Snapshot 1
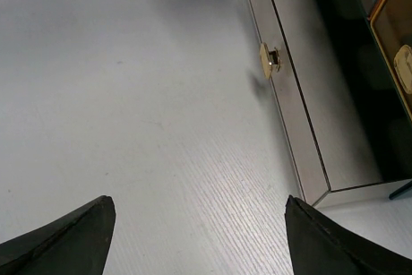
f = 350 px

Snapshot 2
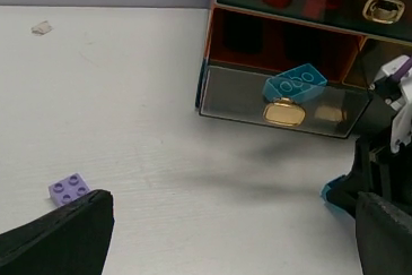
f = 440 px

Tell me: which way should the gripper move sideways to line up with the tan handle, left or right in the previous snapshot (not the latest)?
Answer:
right
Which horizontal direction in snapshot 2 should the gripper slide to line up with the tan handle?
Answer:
right
